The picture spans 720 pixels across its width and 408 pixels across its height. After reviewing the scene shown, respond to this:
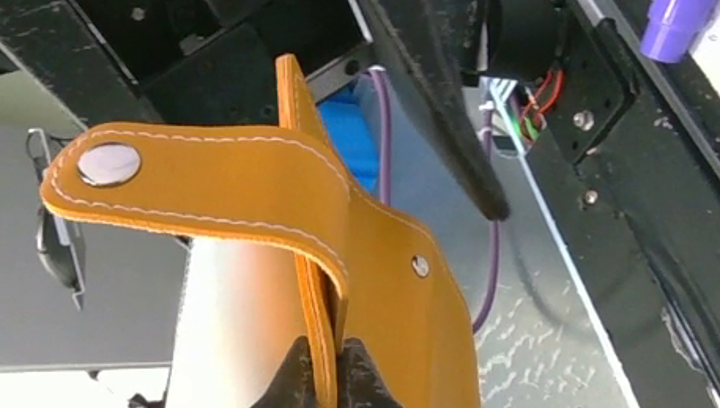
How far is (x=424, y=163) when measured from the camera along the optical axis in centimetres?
73.7

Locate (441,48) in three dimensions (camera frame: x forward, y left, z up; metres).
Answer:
(0.187, -0.022, 0.041)

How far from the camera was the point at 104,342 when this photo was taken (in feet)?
7.512

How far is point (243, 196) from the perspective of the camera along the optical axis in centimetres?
11.7

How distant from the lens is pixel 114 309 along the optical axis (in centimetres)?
235.5

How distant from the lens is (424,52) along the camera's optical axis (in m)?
0.185

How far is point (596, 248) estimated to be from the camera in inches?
19.07

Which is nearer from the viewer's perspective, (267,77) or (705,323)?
(267,77)

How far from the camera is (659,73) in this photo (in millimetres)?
449

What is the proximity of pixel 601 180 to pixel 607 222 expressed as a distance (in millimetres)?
31

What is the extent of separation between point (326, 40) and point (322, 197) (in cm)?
11.7

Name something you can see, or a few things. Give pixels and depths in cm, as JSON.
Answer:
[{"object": "snap strap", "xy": [196, 178], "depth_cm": 11.6}]

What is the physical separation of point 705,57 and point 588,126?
0.309 ft

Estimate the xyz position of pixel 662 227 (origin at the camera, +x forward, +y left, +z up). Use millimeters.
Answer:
(433, -189, -16)

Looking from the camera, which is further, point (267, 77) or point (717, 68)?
point (717, 68)

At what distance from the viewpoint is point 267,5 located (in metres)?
0.215

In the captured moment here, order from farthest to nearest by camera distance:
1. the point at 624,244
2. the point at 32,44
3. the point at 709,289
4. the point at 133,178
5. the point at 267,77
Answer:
the point at 624,244, the point at 709,289, the point at 267,77, the point at 32,44, the point at 133,178

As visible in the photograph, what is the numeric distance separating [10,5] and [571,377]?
17.58 inches
